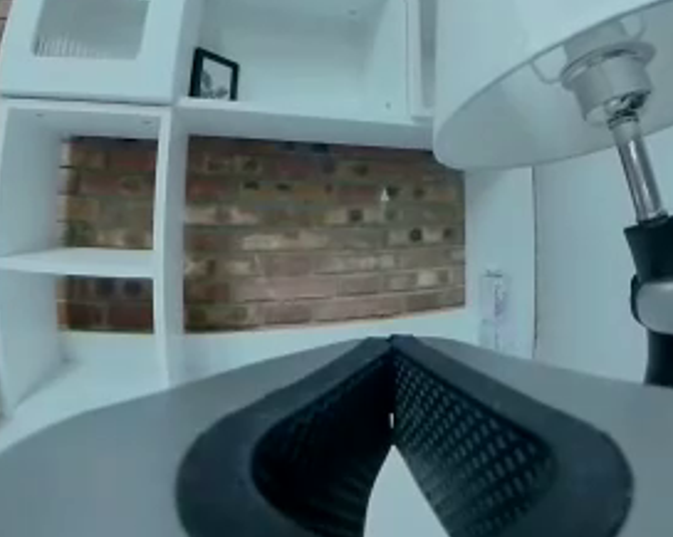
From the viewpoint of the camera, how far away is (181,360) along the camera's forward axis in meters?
0.781

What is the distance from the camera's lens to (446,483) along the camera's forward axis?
0.310ft

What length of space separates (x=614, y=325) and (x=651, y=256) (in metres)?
0.922

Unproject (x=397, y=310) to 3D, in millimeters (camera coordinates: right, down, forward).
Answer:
(156, 113, 1001)

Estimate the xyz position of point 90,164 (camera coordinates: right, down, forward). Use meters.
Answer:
(-0.552, -0.196, 0.743)

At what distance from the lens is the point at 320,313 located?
3.099 feet

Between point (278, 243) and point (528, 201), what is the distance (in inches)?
22.38

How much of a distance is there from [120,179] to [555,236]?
1180mm

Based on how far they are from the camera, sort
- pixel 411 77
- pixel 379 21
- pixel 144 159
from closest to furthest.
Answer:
pixel 411 77 < pixel 379 21 < pixel 144 159

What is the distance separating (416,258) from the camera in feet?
3.259

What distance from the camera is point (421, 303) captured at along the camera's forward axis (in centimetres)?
101.7

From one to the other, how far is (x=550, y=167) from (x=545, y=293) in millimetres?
400

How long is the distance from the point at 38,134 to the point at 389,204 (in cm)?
78.2

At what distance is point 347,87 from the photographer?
796 mm

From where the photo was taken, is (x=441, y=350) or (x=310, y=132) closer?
(x=441, y=350)

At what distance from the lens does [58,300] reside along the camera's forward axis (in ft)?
2.552

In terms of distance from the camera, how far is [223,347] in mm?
822

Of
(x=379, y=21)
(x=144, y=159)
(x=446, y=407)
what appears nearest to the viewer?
(x=446, y=407)

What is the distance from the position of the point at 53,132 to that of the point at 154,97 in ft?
1.040

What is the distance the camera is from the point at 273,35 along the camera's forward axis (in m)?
0.732

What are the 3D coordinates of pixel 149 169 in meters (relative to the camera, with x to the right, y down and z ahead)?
(-0.421, -0.199, 0.779)

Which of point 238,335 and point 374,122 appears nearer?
point 374,122

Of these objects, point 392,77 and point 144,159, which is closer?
point 392,77
